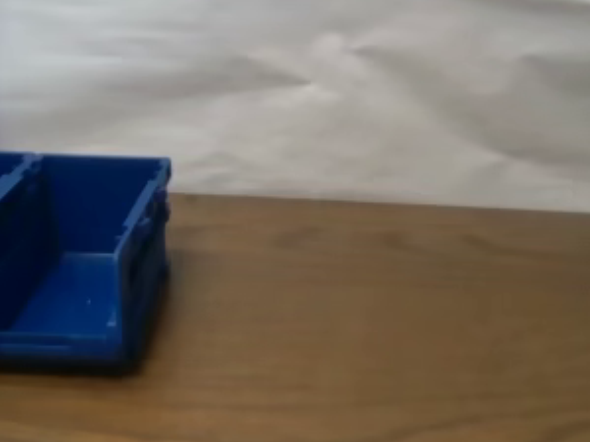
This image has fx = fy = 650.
what is distance of the point at x=408, y=256 to the camera
[1] 52.5cm
[2] 11.4cm
[3] 24.4cm
=> [1]
Find the depth of the point at x=425, y=226.
[1] 57.5cm
[2] 216.7cm
[3] 29.6cm
[4] 111.6cm
=> [1]
Distance of the point at x=351, y=179 from the lens?
[1] 59.2cm
[2] 38.3cm
=> [1]
The creased white sheet located at x=471, y=55 is less than 30cm from camera, true?
[1] Yes
[2] No
=> [2]
Report the depth value at the point at x=38, y=205.
[1] 97.4cm
[2] 45.5cm
[3] 21.3cm
[4] 208.3cm
=> [2]
Please tell me the depth of the point at x=254, y=305 as seen from the camera.
[1] 27.5cm
[2] 16.9cm
[3] 44.8cm
=> [3]
